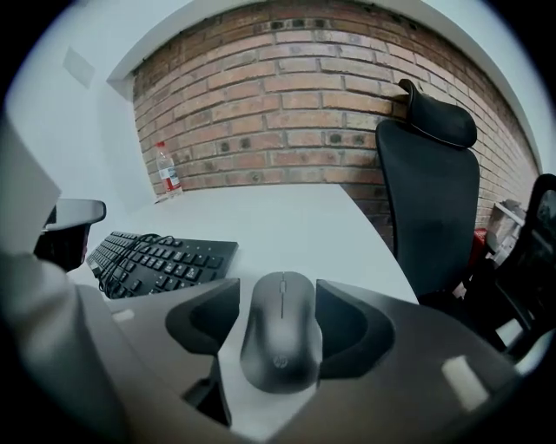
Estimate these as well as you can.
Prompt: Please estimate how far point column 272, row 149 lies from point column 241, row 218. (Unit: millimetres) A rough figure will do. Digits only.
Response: 269

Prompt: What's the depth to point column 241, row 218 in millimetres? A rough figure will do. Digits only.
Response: 280

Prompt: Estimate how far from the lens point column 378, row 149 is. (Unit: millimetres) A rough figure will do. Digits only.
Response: 231

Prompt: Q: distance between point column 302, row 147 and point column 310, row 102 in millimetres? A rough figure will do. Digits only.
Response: 144

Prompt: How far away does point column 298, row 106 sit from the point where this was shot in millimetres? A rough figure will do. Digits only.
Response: 321

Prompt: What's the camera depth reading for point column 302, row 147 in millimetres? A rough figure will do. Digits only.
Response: 386

